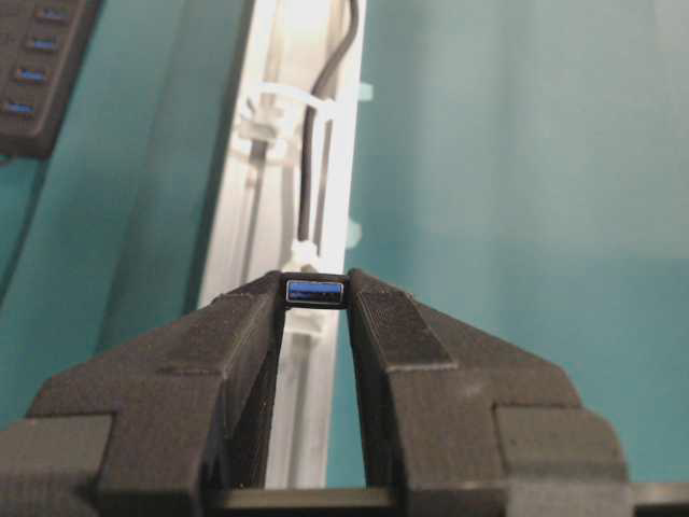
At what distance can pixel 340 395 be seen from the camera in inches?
11.74

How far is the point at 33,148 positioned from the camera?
336mm

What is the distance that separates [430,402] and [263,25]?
338 mm

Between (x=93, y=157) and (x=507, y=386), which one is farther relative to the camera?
(x=93, y=157)

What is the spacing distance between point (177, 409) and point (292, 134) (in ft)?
0.904

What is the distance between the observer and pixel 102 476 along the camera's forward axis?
0.224 feet

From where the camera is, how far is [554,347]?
32.2 cm

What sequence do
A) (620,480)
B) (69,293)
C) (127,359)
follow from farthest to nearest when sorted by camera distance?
(69,293)
(127,359)
(620,480)

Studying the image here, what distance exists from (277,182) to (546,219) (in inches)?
5.56

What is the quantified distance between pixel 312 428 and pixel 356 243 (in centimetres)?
9.8

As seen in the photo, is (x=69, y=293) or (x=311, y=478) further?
(x=69, y=293)

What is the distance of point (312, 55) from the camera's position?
381 mm

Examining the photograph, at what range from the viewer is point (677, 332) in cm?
33.3

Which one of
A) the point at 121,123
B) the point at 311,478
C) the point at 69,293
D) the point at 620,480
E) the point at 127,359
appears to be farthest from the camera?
the point at 121,123

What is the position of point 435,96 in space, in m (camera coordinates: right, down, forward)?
(0.059, -0.089, 0.388)

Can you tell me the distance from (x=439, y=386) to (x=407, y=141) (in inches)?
11.80

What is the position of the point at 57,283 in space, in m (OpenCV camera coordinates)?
(-0.124, 0.014, 0.309)

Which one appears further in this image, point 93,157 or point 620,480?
point 93,157

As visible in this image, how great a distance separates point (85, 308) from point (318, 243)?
108mm

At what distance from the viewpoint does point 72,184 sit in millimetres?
335

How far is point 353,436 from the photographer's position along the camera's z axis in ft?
0.954

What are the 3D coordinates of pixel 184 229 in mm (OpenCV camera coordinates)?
(-71, -12, 330)

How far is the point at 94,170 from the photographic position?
341mm
